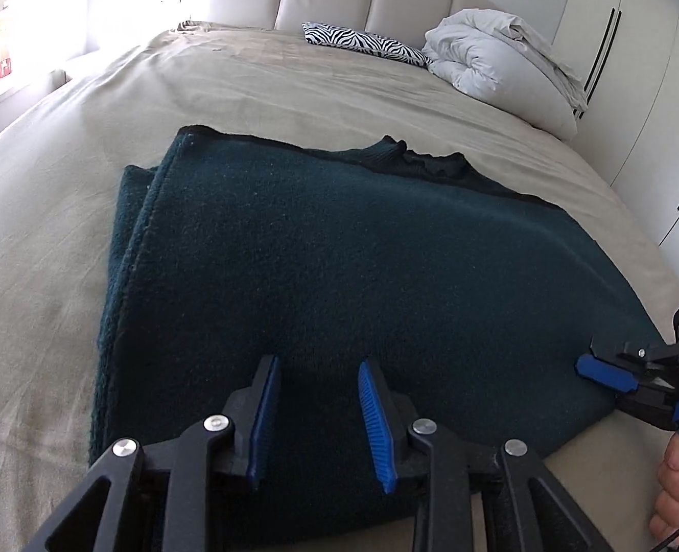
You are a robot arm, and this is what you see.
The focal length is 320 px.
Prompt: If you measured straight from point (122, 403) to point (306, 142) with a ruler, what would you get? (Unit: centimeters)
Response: 26.6 cm

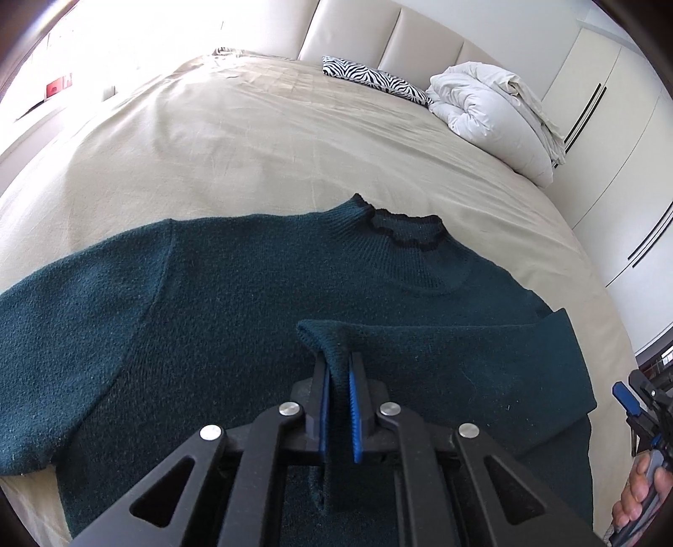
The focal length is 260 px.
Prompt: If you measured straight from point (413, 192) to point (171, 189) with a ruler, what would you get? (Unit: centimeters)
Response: 28.3 cm

